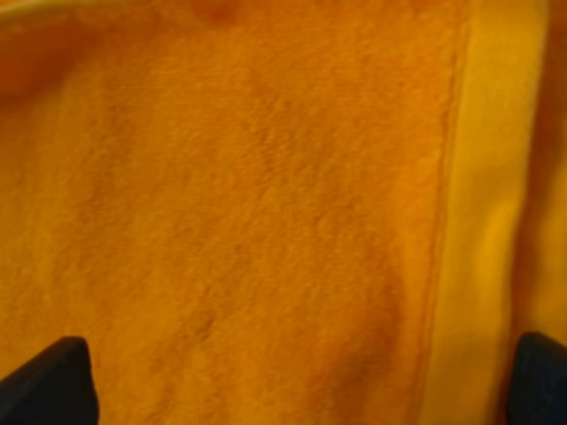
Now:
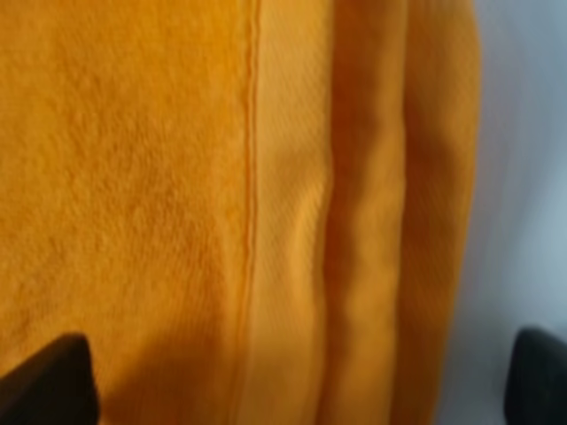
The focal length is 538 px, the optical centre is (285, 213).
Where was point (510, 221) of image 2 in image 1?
out of view
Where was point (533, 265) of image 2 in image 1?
out of view
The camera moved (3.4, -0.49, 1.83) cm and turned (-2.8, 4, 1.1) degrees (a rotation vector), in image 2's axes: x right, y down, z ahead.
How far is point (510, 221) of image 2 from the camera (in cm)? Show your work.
Same point in image 1: out of view, so can't triangulate
Depth: about 12.0 cm
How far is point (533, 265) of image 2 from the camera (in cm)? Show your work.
Same point in image 1: out of view, so can't triangulate
Depth: about 11.9 cm
